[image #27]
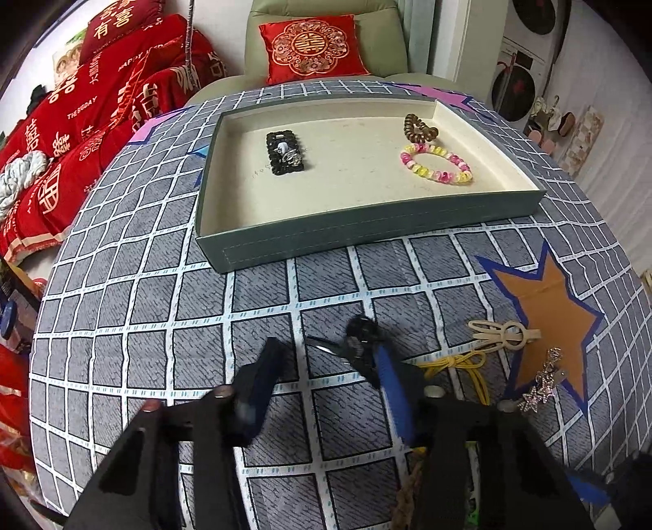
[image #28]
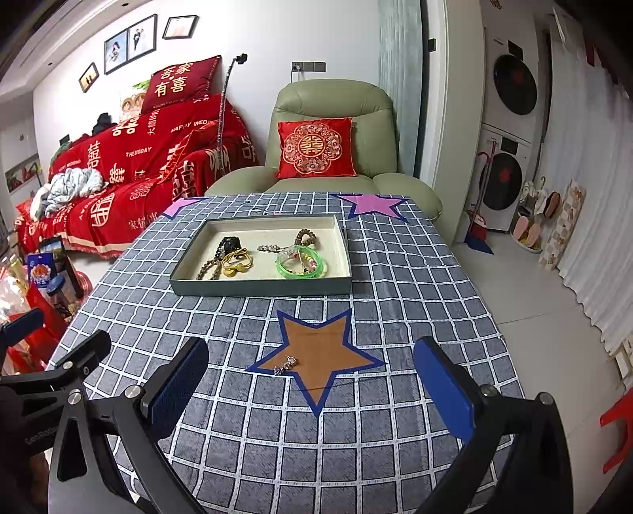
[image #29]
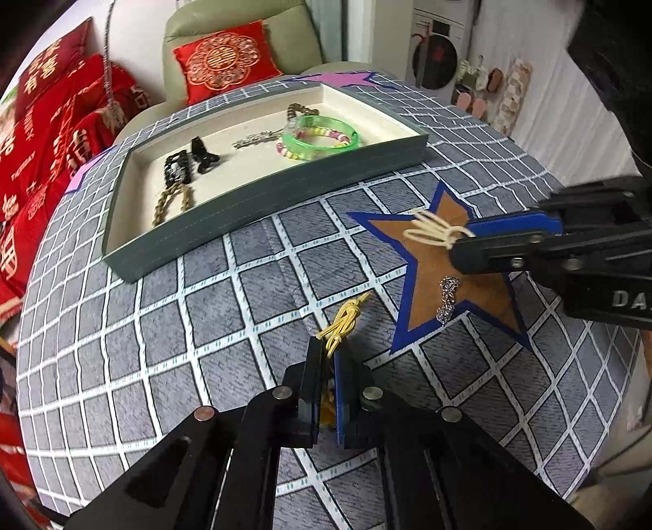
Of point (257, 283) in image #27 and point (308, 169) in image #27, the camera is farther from point (308, 169) in image #27.
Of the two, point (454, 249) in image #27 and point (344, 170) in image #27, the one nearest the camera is point (454, 249) in image #27.
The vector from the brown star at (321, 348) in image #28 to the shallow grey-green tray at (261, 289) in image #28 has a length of 126 mm.
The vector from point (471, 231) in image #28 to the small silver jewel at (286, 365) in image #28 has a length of 1702 mm.
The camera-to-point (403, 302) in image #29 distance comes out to 143 mm.
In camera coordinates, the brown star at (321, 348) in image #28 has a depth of 292 mm.
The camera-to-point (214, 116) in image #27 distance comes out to 298 mm.
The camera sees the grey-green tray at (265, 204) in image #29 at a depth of 170 mm.
